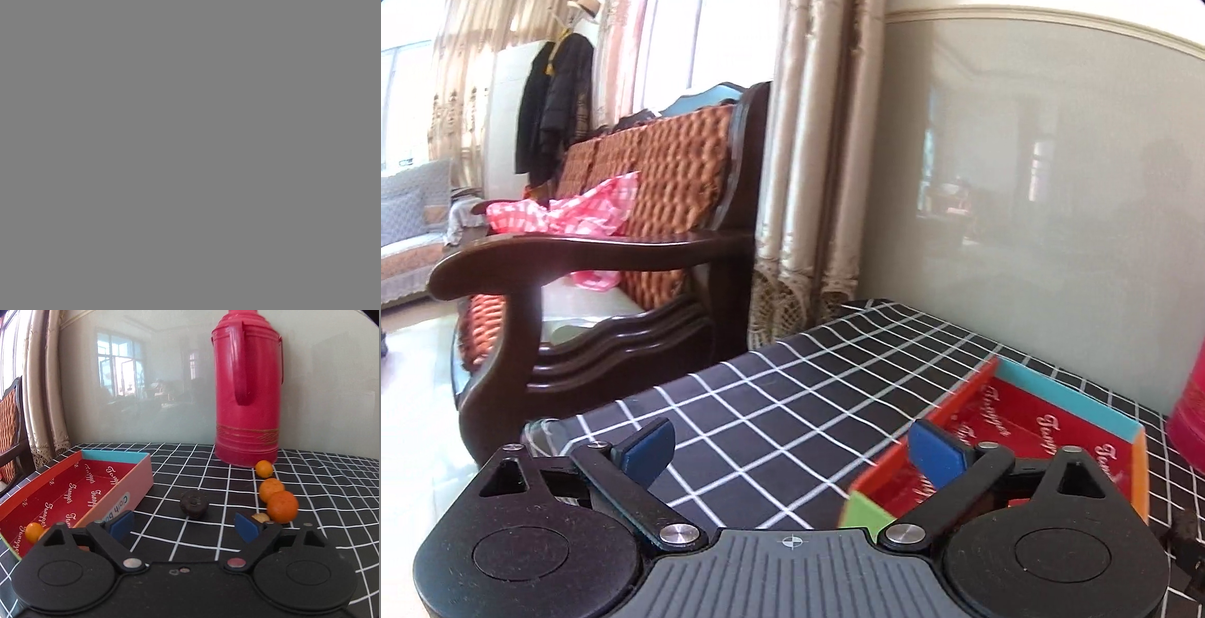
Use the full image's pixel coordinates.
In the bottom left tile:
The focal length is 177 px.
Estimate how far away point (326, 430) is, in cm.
36.9
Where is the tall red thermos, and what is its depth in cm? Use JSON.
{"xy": [247, 392], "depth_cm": 26.5}
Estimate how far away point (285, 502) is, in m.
0.18
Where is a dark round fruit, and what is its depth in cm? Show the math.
Position in the image: (194, 507)
Opposite edges: (183, 493), (204, 512)
Size in pixels = √((204 − 183)² + (512 − 493)²) = 28 px
True size ≈ 3.6 cm
Depth = focal length × true size ÷ size in pixels = 177 × 3.6 ÷ 28 = 22.8 cm
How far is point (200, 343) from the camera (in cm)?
37.2
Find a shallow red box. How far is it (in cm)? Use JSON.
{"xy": [78, 482], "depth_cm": 30.5}
